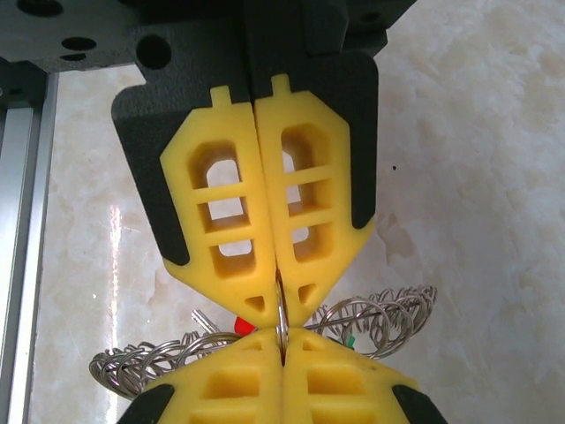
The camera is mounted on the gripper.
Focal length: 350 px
How far off is the spot at pixel (451, 33) from whoever took this picture? A rough figure will do. Say it as you would aloud. -> Fifteen inches
Is the spot at pixel (237, 148) more remote from the camera than the spot at pixel (538, 75)? -> No
Is it the spot at pixel (328, 215) or the spot at pixel (158, 289) that's closer to the camera? -> The spot at pixel (328, 215)
Quick check: how far is the spot at pixel (237, 148) from the spot at pixel (440, 379)? A rough figure will do. Say it as you would aloud. -> Ten inches
Depth of the spot at pixel (440, 379) from the viewer? A rough figure will do. Say it as you would aloud. -> Ten inches
How far apart are the spot at pixel (451, 33) and the spot at pixel (309, 208) in real space, point to point? A rough figure will do. Say it as you would aloud. -> Fifteen inches
For this image, determine the depth of the spot at pixel (309, 208). A rough figure will do. Say it as you would aloud. -> Three inches
In the actual world, the spot at pixel (328, 215) is how far from the spot at pixel (158, 289)? A rough figure will do. Say it as you would aloud. -> Eight inches
